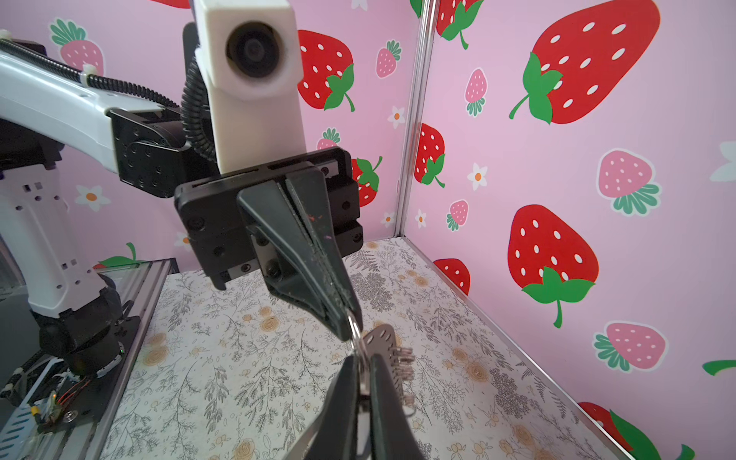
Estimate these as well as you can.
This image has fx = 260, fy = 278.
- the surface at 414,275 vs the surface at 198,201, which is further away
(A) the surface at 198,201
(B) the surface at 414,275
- (B)
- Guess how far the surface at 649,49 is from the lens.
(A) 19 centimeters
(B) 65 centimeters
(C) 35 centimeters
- (C)
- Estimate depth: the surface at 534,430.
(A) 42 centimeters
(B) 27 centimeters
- (A)
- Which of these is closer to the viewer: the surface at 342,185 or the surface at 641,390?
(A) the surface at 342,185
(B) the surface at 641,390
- (A)
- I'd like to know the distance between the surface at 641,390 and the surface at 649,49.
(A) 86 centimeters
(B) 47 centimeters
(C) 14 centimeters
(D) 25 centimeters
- (B)
